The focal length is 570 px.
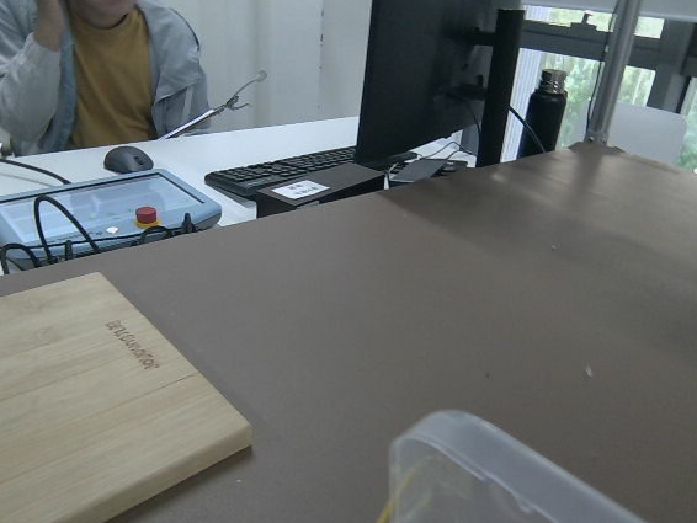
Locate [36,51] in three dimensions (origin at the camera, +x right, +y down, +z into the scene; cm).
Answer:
(-63.0, -42.5, 114.9)

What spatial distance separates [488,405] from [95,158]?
0.996 m

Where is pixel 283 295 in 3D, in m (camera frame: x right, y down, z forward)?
(-0.059, 0.032, 0.523)

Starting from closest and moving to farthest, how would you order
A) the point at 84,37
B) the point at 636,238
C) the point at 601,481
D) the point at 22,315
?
the point at 601,481 < the point at 22,315 < the point at 636,238 < the point at 84,37

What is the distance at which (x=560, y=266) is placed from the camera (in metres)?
0.633

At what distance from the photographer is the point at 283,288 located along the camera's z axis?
53.4cm

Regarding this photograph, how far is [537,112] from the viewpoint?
1.134m

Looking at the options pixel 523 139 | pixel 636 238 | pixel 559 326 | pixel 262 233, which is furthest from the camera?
pixel 523 139

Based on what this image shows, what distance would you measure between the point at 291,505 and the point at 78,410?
0.144 m

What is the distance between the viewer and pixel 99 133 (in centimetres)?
142.2

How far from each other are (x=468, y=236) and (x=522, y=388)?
0.279 m

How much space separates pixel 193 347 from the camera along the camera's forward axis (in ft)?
1.444

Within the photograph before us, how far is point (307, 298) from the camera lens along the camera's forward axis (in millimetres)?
522

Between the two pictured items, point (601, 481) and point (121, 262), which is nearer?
point (601, 481)

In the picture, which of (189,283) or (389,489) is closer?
(389,489)

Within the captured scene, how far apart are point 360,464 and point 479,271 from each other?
0.306m

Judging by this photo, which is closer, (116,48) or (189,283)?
(189,283)

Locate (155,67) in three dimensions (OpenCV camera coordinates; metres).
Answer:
(-0.475, -0.480, 1.412)

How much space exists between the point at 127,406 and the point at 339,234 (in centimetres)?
35.2

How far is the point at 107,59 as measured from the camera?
1353 millimetres

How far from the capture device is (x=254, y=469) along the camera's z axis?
13.36 inches

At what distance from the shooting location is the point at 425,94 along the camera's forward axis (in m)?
0.872

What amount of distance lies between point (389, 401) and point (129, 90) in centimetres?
126.7
